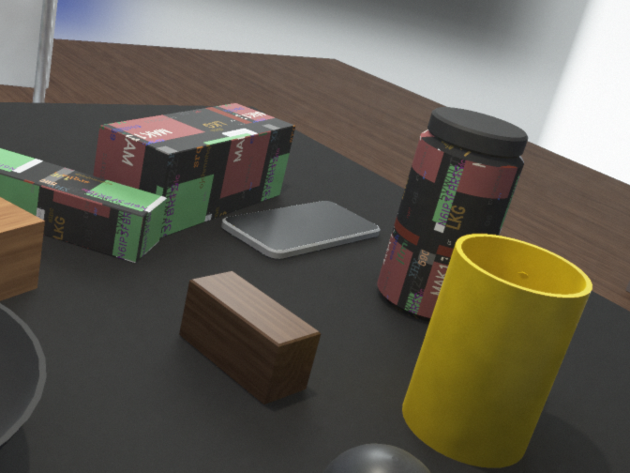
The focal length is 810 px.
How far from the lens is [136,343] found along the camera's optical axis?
477 millimetres

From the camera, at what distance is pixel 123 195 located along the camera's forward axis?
0.58 m

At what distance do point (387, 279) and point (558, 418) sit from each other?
155mm

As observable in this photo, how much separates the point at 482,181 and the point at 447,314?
0.14 m

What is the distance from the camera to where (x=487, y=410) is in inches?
17.09

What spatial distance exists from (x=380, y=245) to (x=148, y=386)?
12.64 inches

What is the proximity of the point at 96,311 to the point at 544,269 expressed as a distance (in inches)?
10.69

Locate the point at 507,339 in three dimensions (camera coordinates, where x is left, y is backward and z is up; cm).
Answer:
(-9.8, -41.8, -5.2)

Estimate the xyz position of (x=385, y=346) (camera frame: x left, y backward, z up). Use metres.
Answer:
(-0.048, -0.548, -0.074)

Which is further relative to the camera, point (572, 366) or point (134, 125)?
point (134, 125)

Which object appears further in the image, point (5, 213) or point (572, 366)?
point (572, 366)

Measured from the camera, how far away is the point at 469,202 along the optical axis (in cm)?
55.7

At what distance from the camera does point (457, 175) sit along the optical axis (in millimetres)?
552

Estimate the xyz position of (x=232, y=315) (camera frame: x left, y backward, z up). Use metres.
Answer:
(0.047, -0.459, -0.045)

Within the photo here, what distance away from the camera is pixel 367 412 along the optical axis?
470mm

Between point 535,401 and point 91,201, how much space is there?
0.32 m

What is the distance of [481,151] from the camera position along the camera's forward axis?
546 mm

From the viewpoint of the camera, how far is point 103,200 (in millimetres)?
568

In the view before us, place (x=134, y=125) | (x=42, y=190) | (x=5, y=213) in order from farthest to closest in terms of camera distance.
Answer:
(x=134, y=125), (x=42, y=190), (x=5, y=213)

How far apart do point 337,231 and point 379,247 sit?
0.133 ft

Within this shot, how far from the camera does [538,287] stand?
475 mm

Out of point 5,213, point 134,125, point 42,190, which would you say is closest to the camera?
point 5,213
